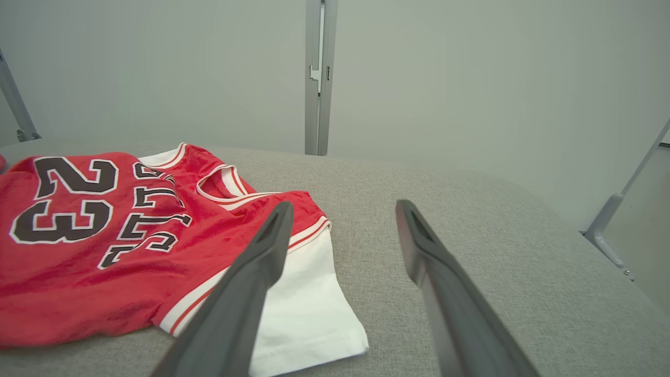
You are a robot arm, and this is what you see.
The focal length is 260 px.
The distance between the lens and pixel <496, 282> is 26 cm.
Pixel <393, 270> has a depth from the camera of 26 cm.
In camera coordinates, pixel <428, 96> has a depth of 63 cm.
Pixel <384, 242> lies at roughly 29 cm from the camera.
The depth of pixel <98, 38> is 59 cm.
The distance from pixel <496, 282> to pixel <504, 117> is 55 cm.
